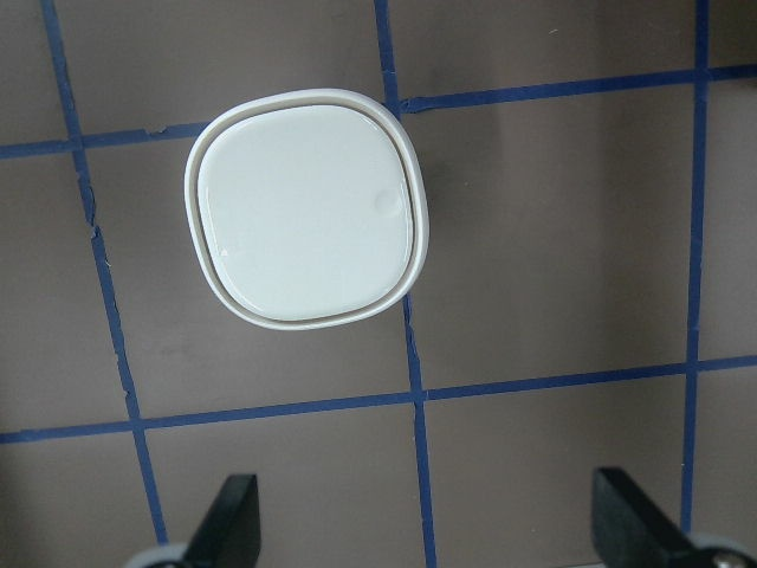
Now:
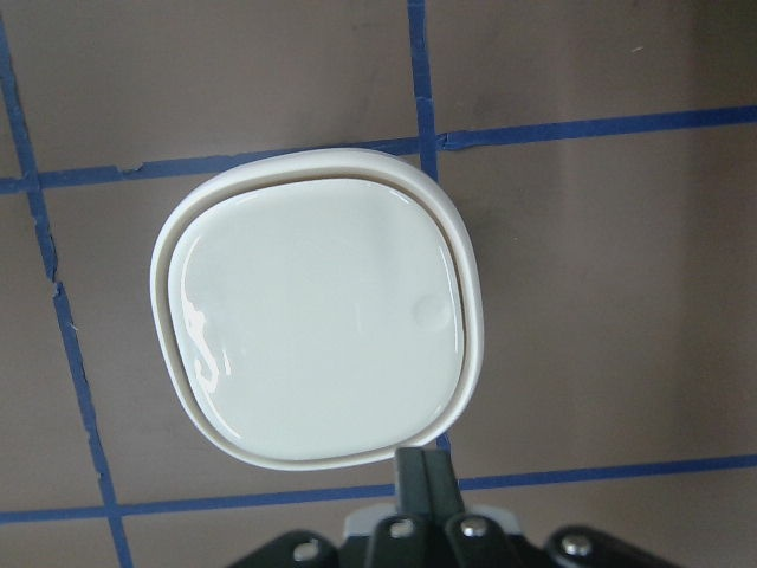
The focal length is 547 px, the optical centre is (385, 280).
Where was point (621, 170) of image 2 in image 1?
[546, 127]
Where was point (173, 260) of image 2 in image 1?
[201, 170]
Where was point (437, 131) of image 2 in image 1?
[400, 98]
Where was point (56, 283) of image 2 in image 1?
[94, 227]
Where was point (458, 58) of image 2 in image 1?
[414, 39]
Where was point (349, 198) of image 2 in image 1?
[327, 120]
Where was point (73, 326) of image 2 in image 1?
[107, 262]
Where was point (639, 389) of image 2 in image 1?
[572, 309]
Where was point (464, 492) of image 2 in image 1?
[432, 402]
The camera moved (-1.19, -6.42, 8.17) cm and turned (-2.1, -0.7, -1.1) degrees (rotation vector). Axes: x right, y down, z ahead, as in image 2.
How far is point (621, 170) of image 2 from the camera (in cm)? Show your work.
Match in image 1: (546, 127)
Lens distortion: small
With the camera's turn undone = (546, 127) rotated by (2.1, 0.7, 1.1) degrees = (558, 108)
Disparity in x = 558 − 621 = -63 px
Pixels from centre = 558 − 385 = 173 px
Depth = (focal length × move right − pixels from centre × move ahead) ÷ disparity = (547 × (-1.19) − 173 × 8.17) ÷ (-63) = (-650.93 − 1413.41) ÷ (-63) = -2064.34 ÷ (-63) = 32.8 cm
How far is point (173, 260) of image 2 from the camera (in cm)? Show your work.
Match in image 1: (201, 170)
Lens distortion: small
With the camera's turn undone = (201, 170) rotated by (2.1, 0.7, 1.1) degrees = (209, 146)
Disparity in y = 146 − 260 = -114 px
Pixels from centre = 146 − 280 = -134 px
Depth = (focal length × move down − pixels from centre × move ahead) ÷ disparity = (547 × (-6.42) − (-134) × 8.17) ÷ (-114) = (-3511.74 − (-1094.78)) ÷ (-114) = -2416.96 ÷ (-114) = 21.2 cm
